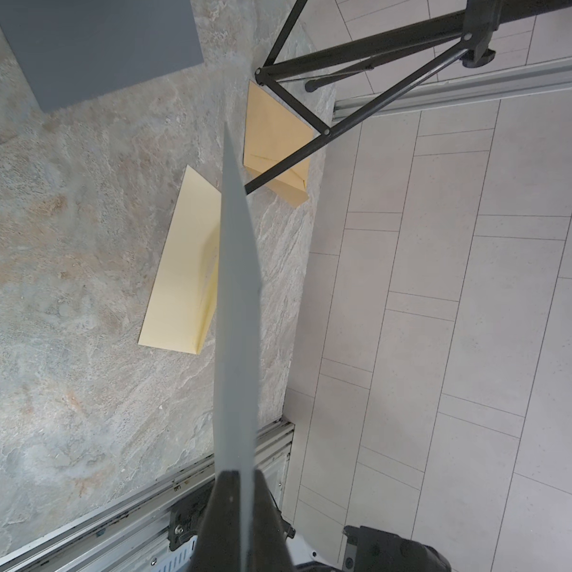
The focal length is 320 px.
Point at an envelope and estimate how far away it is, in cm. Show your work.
Position in the image: (182, 301)
Edges: (170, 349), (214, 186)
Span in the image = √((214 − 170)² + (349 − 186)²) = 169 px
True span ≈ 21.8 cm
Distance from the camera = focal length × true span ÷ span in the image = 320 × 21.8 ÷ 169 = 41.3 cm
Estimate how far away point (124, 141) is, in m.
0.33
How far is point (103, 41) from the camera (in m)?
0.29
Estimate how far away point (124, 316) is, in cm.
36.5
